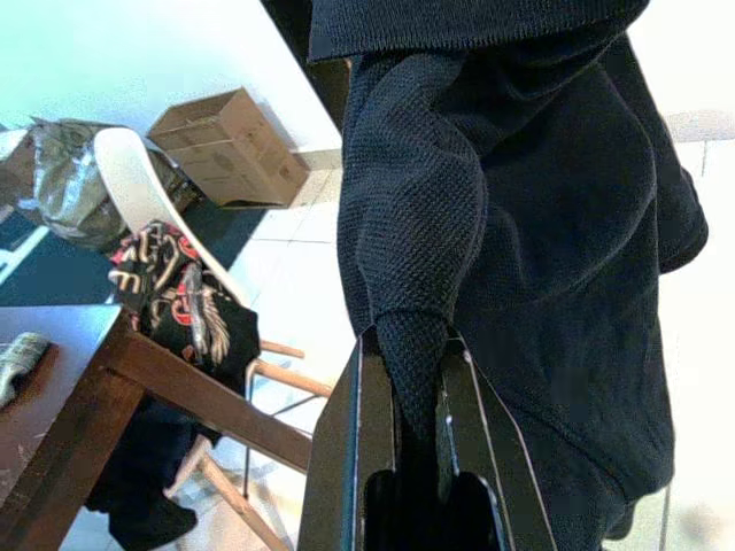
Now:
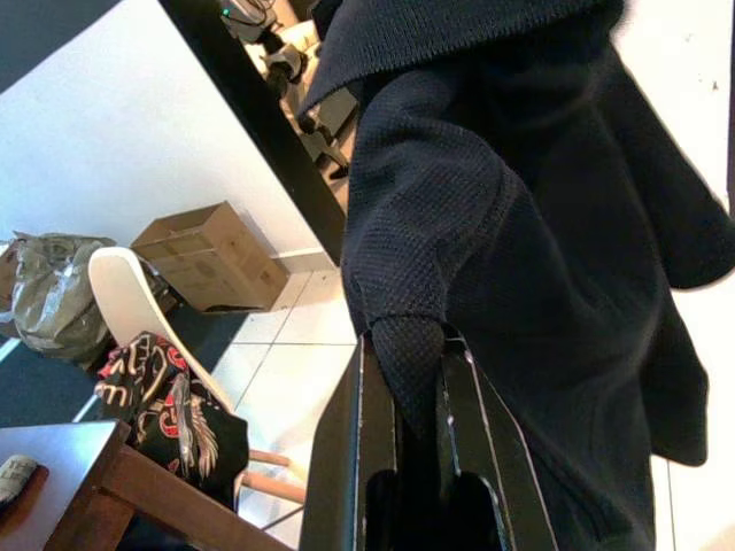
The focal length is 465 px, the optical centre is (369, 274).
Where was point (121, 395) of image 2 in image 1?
[133, 282]
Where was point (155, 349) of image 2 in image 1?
[166, 238]
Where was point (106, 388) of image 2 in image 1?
[119, 274]
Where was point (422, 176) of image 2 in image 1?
moved
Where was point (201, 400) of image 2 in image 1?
[212, 290]
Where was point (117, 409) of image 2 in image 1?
[130, 295]
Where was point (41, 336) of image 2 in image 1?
[65, 224]
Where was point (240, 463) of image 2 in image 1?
[251, 352]
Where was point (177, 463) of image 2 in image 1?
[191, 349]
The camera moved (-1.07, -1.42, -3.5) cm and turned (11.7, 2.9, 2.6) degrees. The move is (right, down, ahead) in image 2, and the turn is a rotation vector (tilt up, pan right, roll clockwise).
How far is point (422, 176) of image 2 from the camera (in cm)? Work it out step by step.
Match in image 1: it moved, so can't triangulate
Estimated depth ≈ 9.0 cm
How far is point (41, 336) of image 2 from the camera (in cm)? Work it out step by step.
Match in image 1: (65, 224)
Lens distortion: small
Without the rotation = (65, 224) rotated by (-11.7, -2.9, -2.6) degrees = (30, 334)
Disparity in x = 30 - 41 = -11 px
Pixels from centre = 30 - 369 = -339 px
Depth = (focal length * move right - pixels from centre * move ahead) / disparity = (465 * (-1.07) - (-339) * (-3.5)) / (-11) = (-497.55 - 1186.5) / (-11) = -1684.05 / (-11) = 153.1 cm
